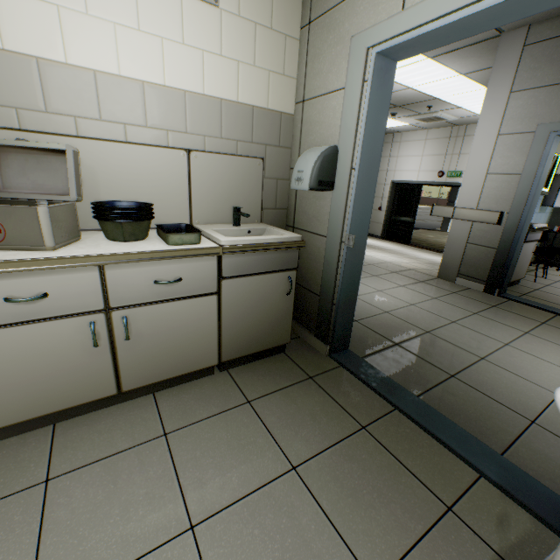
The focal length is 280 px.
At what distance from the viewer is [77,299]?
4.49 ft

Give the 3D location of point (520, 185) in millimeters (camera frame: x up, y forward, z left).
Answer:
(1210, 3602, -3089)

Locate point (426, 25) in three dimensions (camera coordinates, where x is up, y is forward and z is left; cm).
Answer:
(124, 136, -71)

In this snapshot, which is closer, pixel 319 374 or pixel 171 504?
pixel 171 504

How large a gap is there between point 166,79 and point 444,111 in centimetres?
787

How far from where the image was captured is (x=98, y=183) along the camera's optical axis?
1.73 m

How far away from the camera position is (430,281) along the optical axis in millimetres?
4441

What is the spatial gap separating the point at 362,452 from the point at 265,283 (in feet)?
3.75

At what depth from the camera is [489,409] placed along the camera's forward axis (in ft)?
6.10

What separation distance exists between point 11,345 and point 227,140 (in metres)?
1.77

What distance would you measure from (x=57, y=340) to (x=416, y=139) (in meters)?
11.4

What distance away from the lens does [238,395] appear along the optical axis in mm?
1828

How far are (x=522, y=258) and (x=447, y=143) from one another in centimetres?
631

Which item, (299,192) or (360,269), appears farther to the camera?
(299,192)

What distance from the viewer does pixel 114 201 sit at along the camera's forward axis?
1676 millimetres

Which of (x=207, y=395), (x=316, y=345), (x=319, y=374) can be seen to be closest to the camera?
(x=207, y=395)

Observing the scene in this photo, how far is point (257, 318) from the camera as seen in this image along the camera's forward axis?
6.62ft

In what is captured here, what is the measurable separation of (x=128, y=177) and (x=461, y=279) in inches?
181

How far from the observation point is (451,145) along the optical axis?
8805mm

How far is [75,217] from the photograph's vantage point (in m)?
1.48

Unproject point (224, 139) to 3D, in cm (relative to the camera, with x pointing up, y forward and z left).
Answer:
(103, 206, 41)

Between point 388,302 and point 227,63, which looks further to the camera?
point 388,302

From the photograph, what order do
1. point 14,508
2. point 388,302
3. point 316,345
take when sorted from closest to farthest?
point 14,508, point 316,345, point 388,302
